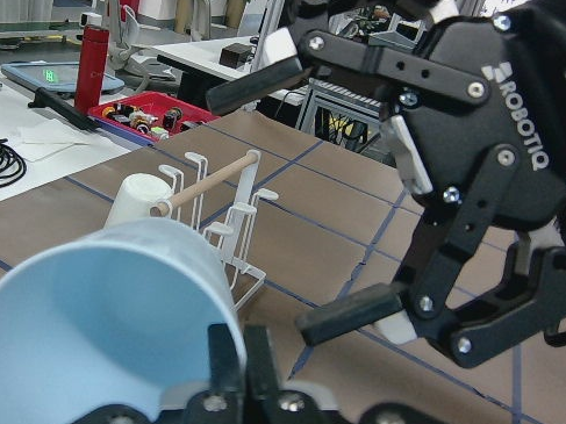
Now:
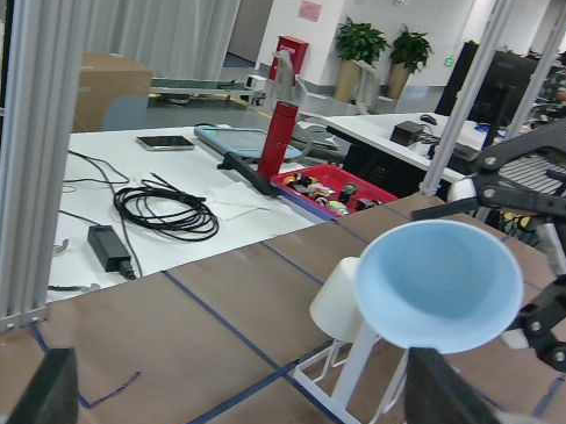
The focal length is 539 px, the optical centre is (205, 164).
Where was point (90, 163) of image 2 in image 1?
out of view
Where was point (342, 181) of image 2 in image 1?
[166, 107]
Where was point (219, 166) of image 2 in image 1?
[30, 105]
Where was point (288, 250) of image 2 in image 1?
[95, 180]
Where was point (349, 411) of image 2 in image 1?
hidden
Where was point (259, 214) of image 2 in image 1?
[75, 150]
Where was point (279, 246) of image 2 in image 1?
[85, 178]
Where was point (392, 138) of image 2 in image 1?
[220, 61]
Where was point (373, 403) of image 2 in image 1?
hidden
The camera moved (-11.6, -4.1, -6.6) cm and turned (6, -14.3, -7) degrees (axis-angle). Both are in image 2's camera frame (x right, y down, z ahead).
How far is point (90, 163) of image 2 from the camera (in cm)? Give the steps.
Same point in image 1: out of view, so can't triangulate
Estimated depth ≈ 131.9 cm
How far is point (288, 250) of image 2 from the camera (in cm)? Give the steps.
Same point in image 1: (95, 180)
Lens distortion: small
With the camera's turn undone = (95, 180) rotated by (-6, 14.3, 7) degrees = (226, 231)
Parallax in x = 226 − 288 = -62 px
Pixels from centre = 226 − 205 = 21 px
Depth = (focal length × move right − pixels from centre × move ahead) / parallax = (539 × (-11.6) − 21 × (-6.6)) / (-62) = (-6252.4 − (-138.6)) / (-62) = -6113.8 / (-62) = 98.6 cm
